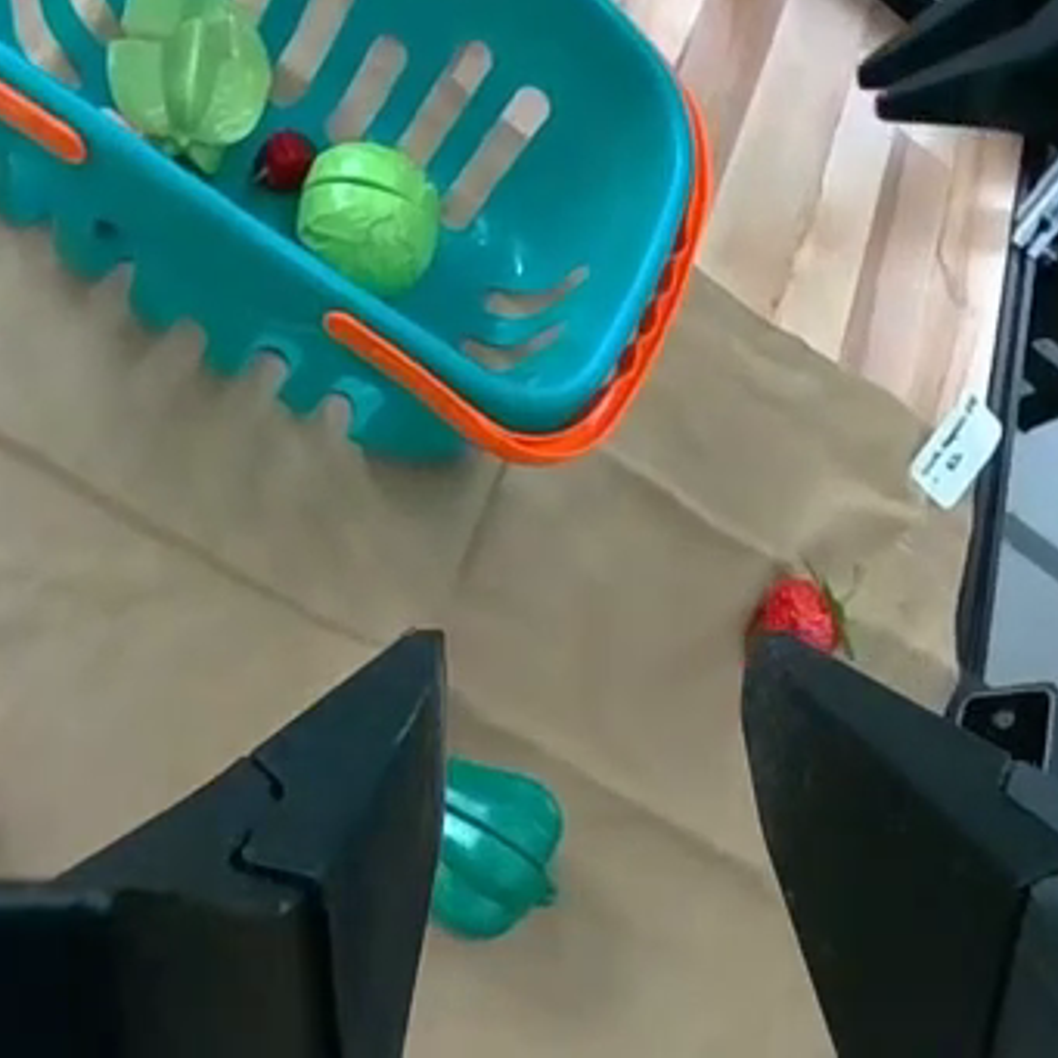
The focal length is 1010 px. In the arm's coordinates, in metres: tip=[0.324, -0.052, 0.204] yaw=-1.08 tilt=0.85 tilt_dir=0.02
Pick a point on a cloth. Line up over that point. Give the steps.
Cloth: at (51, 563)
Spot straight below the gripper: (221, 828)
Offset right in the image ≈ -0.056 m
Offset up in the image ≈ 0.071 m
Image right, in the arm's axes = (cos(yaw), sin(yaw)) = (cos(-1.08), sin(-1.08)) = (0.471, -0.882)
Image up, in the arm's axes = (-sin(yaw), cos(yaw)) = (0.882, 0.471)
Move = offset right × image right + offset up × image up = -0.056 × (0.471, -0.882) + 0.071 × (0.882, 0.471) = (0.036, 0.083) m
New position = tip + move = (0.324, -0.052) + (0.036, 0.083) = (0.360, 0.031) m
Distance to move = √(0.036² + 0.083²) = 0.090 m
Lined up before moving (within 0.02 m)? 0.090 ≥ 0.02, so no
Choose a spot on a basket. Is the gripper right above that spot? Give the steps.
Basket: at (470, 392)
Spot straight below the gripper: (221, 828)
Offset right in the image ≈ 0.033 m
Offset up in the image ≈ 0.102 m
Image right, in the arm's axes = (cos(yaw), sin(yaw)) = (cos(-1.08), sin(-1.08)) = (0.471, -0.882)
Image up, in the arm's axes = (-sin(yaw), cos(yaw)) = (0.882, 0.471)
Move = offset right × image right + offset up × image up = 0.033 × (0.471, -0.882) + 0.102 × (0.882, 0.471) = (0.106, 0.019) m
New position = tip + move = (0.324, -0.052) + (0.106, 0.019) = (0.430, -0.033) m
Distance to move = √(0.106² + 0.019²) = 0.108 m
Lined up (within 0.02 m)? 0.108 ≥ 0.02, so no
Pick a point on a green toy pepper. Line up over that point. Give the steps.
Green toy pepper: at (504, 814)
Spot straight below the gripper: (221, 828)
Offset right in the image ≈ 0.074 m
Offset up in the image ≈ 0.005 m
Image right, in the arm's axes = (cos(yaw), sin(yaw)) = (cos(-1.08), sin(-1.08)) = (0.471, -0.882)
Image up, in the arm's axes = (-sin(yaw), cos(yaw)) = (0.882, 0.471)
Move = offset right × image right + offset up × image up = 0.074 × (0.471, -0.882) + 0.005 × (0.882, 0.471) = (0.039, -0.063) m
New position = tip + move = (0.324, -0.052) + (0.039, -0.063) = (0.363, -0.115) m
Distance to move = √(0.039² + (-0.063)²) = 0.074 m
Lined up before moving (within 0.02 m)? 0.074 ≥ 0.02, so no
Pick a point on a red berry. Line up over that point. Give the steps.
Red berry: at (283, 159)
Spot straight below the gripper: (221, 828)
Offset right in the image ≈ -0.007 m, ignoring height (the point only appears right of the landing spot because of the viewpoint)
Offset up in the image ≈ 0.225 m
Image right, in the arm's axes = (cos(yaw), sin(yaw)) = (cos(-1.08), sin(-1.08)) = (0.471, -0.882)
Image up, in the arm's axes = (-sin(yaw), cos(yaw)) = (0.882, 0.471)
Move = offset right × image right + offset up × image up = -0.007 × (0.471, -0.882) + 0.225 × (0.882, 0.471) = (0.195, 0.112) m
New position = tip + move = (0.324, -0.052) + (0.195, 0.112) = (0.519, 0.060) m
Distance to move = √(0.195² + 0.112²) = 0.225 m
Lined up before moving (within 0.02 m)? 0.225 ≥ 0.02, so no
